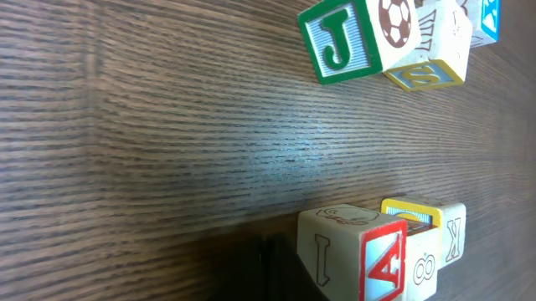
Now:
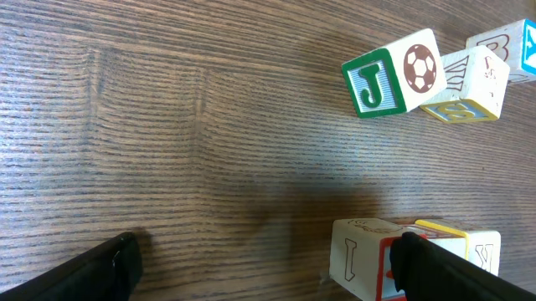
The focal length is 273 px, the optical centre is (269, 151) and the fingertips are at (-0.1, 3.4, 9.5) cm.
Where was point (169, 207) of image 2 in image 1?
[52, 228]
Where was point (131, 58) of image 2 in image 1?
out of view
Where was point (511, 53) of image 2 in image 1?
[470, 12]
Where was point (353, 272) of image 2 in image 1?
[327, 275]
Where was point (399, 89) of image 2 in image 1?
[374, 40]
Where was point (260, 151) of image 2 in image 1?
[197, 131]
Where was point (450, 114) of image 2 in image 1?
[413, 79]
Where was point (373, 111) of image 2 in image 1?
[338, 74]
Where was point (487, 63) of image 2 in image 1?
[455, 19]
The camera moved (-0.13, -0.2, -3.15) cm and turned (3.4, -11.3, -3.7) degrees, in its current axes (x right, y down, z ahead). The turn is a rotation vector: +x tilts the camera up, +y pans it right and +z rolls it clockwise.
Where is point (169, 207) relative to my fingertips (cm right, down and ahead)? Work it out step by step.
Same point in image 1: (52, 228)
Lens distortion: small
Corrected for the turn = (52, 228) rotated by (-3.4, 11.3, 3.7) degrees = (122, 224)
Shift in x = 122 - 169 = -47 px
Pixels from centre = 122 - 269 = -147 px
Depth = (focal length * move right - pixels from centre * move ahead) / shift = (273 * (-0.13) - (-147) * (-3.15)) / (-47) = (-35.49 - 463.05) / (-47) = -498.54 / (-47) = 10.6 cm
Right of the camera = (x - centre x) * depth / focal length = (169 - 269) * 10.6 / 273 = -3.9 cm
Down from the camera = (y - centre y) * depth / focal length = (207 - 151) * 10.6 / 273 = 2.2 cm
From the fingertips = (right, down, depth) - fingertips = (-3.9, 2.2, 10.6) - (-0.1, 3.4, 9.5) = (-3.8, -1.2, 1.1) cm
Would closing now pinch that exact spot? maybe
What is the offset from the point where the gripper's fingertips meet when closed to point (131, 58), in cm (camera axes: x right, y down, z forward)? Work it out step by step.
Same point in image 1: out of view, so can't triangulate
Estimated depth ~ 9.7 cm
Right of the camera = (x - centre x) * depth / focal length = (131 - 269) * 9.7 / 273 = -4.9 cm
Down from the camera = (y - centre y) * depth / focal length = (58 - 151) * 9.7 / 273 = -3.3 cm
From the fingertips = (right, down, depth) - fingertips = (-4.9, -3.3, 9.7) - (-0.1, 3.4, 9.5) = (-4.8, -6.7, 0.2) cm
Would closing now pinch that exact spot? no
